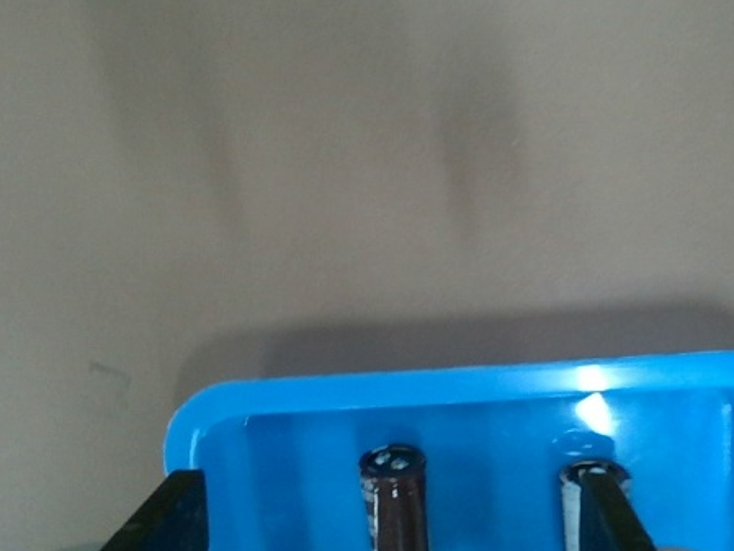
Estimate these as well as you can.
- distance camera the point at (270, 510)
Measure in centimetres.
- 30.4 centimetres
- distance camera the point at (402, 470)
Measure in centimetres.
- 26.3 centimetres
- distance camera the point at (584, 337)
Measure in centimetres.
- 26.6 centimetres
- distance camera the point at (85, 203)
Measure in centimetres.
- 28.8 centimetres
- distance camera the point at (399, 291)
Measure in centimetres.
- 27.4 centimetres
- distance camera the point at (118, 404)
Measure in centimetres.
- 30.7 centimetres
